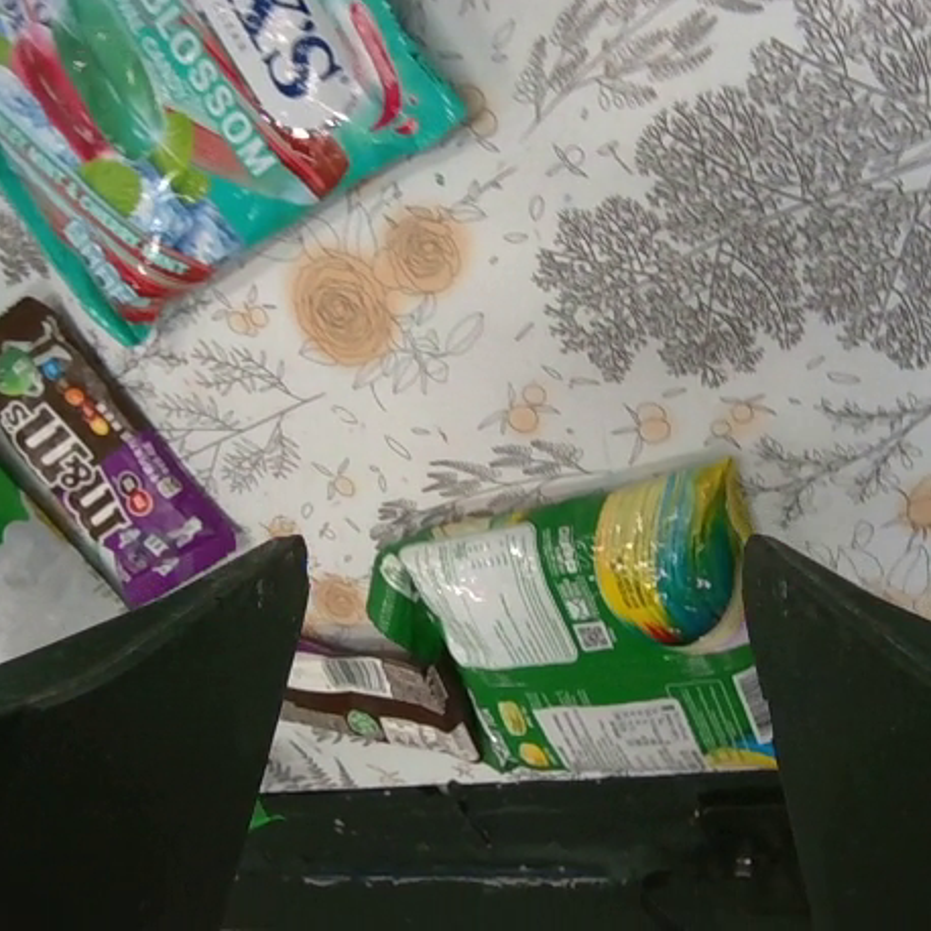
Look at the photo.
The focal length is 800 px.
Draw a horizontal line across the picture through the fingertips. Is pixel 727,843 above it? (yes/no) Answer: No
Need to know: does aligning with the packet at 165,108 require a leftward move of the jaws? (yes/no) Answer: Yes
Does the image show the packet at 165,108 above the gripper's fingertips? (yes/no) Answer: Yes
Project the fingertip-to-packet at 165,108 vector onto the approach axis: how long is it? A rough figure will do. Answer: 16 centimetres
